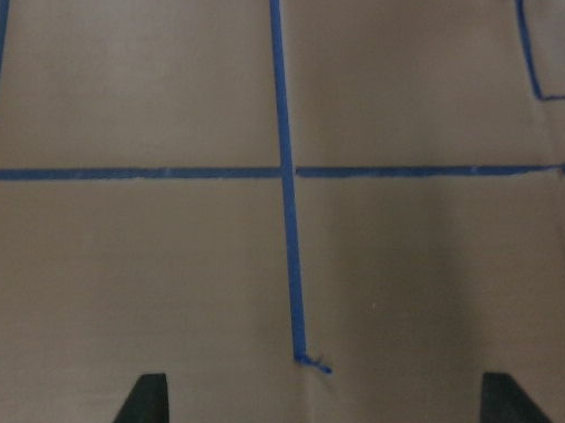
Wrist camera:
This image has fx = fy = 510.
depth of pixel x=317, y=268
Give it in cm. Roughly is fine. 41 centimeters
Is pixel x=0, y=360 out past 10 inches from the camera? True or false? true
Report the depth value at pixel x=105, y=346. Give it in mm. 378 millimeters
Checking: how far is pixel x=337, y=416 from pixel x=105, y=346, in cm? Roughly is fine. 18 centimeters
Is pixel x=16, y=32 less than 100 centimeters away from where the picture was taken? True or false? true
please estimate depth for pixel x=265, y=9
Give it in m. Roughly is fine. 0.47 meters
